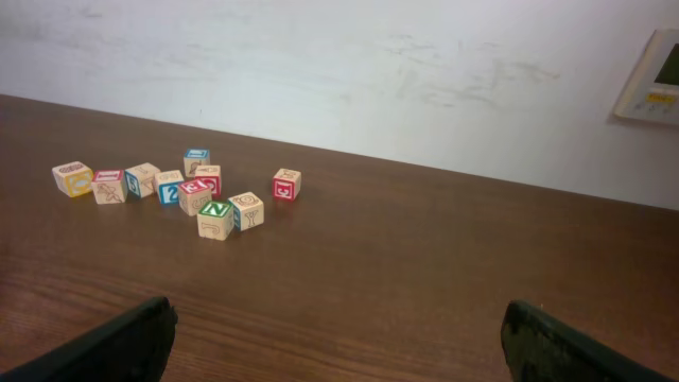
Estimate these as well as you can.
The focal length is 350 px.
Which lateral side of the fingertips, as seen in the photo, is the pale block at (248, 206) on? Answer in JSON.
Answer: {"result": "left"}
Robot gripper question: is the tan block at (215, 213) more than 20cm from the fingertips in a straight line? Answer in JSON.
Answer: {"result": true}
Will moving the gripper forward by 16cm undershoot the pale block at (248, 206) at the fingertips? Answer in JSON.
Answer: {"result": true}
